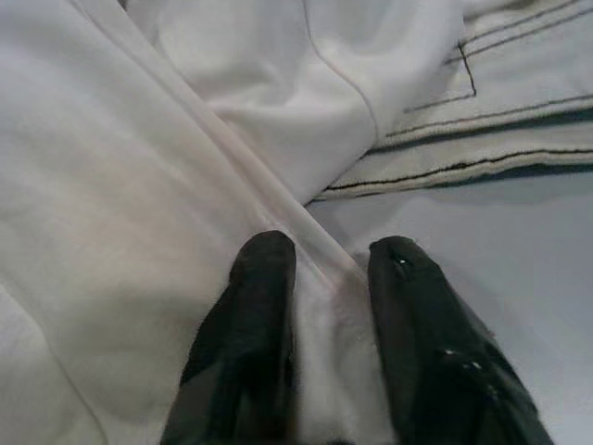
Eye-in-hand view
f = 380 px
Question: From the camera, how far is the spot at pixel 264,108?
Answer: 106 millimetres from the camera.

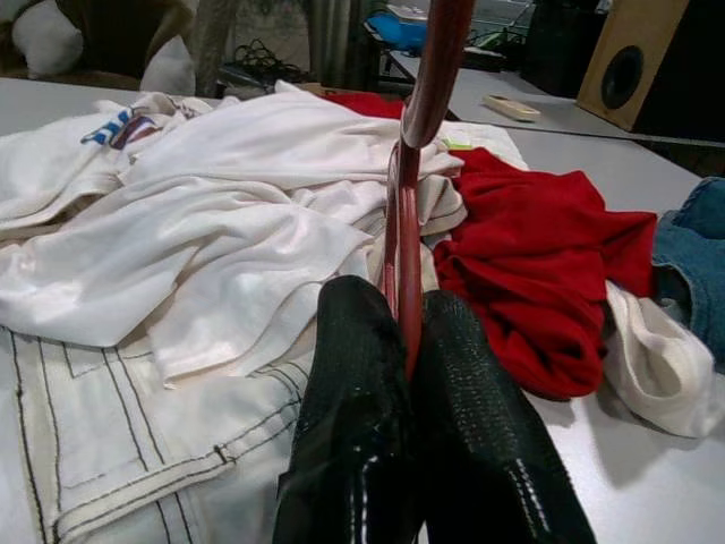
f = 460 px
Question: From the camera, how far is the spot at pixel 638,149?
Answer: 756 millimetres from the camera.

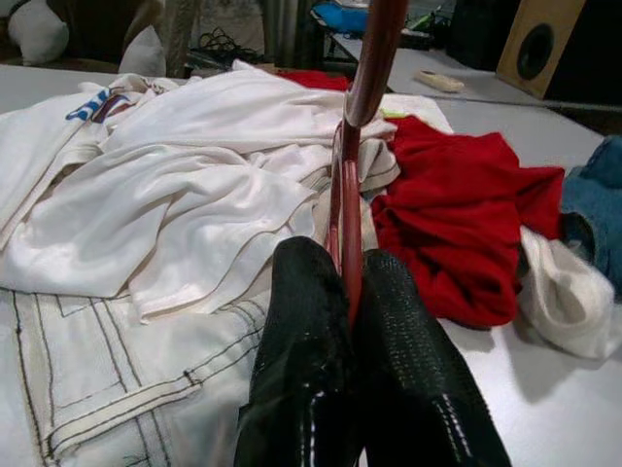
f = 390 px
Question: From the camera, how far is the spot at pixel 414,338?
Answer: 62 millimetres from the camera.

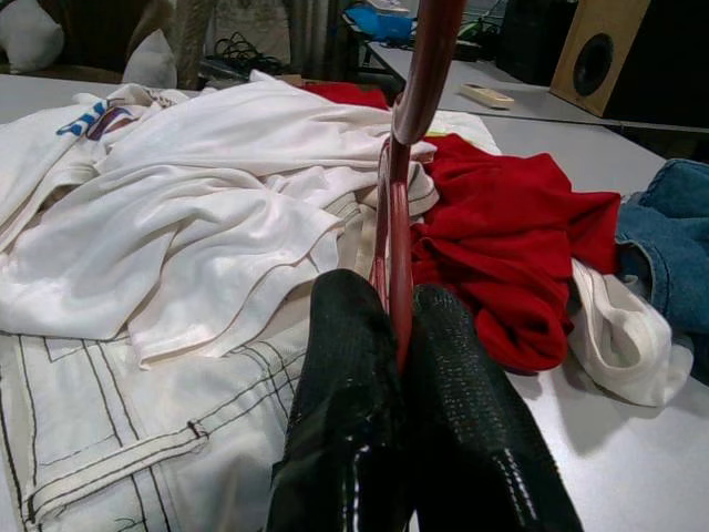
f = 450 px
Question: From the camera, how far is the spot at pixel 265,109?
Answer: 322 millimetres from the camera.

